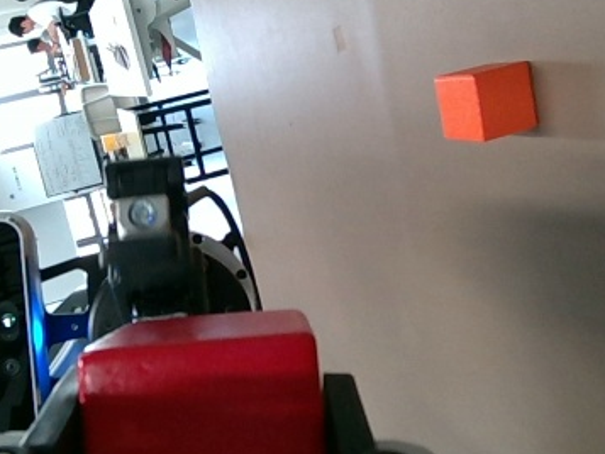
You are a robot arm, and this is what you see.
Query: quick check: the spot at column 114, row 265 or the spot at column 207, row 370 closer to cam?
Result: The spot at column 207, row 370
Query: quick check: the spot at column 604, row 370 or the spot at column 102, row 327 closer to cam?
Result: The spot at column 102, row 327
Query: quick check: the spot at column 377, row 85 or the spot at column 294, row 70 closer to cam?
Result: The spot at column 377, row 85
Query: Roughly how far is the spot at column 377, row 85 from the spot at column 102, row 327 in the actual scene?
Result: 0.493 m
